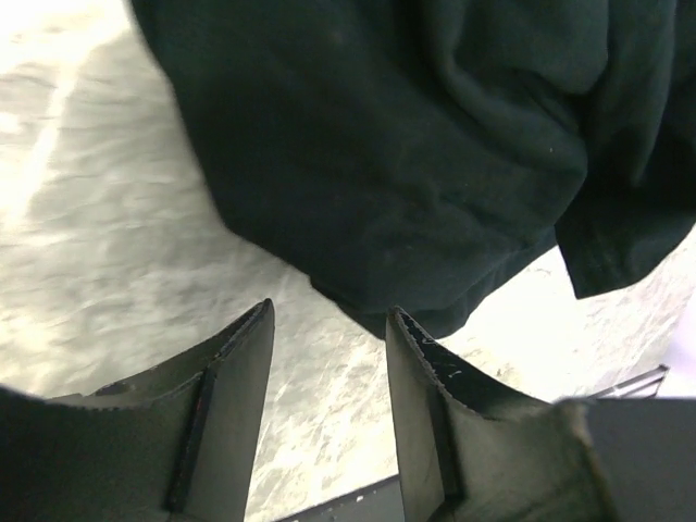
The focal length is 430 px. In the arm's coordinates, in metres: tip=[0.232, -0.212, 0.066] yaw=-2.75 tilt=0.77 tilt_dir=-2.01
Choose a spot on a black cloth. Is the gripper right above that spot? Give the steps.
Black cloth: at (407, 147)
Where the gripper would land: (262, 264)
Gap right in the image ≈ 0.033 m
Gap up in the image ≈ 0.054 m
Image right, in the arm's axes = (cos(yaw), sin(yaw)) = (cos(-2.75), sin(-2.75)) = (-0.924, -0.382)
Image up, in the arm's axes = (-sin(yaw), cos(yaw)) = (0.382, -0.924)
Move = gap right · image right + gap up · image up = 0.033 · (-0.924, -0.382) + 0.054 · (0.382, -0.924) = (-0.010, -0.063) m
Goal = tip + move = (0.232, -0.212) + (-0.010, -0.063) = (0.222, -0.275) m
Length of the move = √((-0.010)² + (-0.063)²) = 0.064 m
Lined up (within 0.02 m)? 0.064 ≥ 0.02, so no
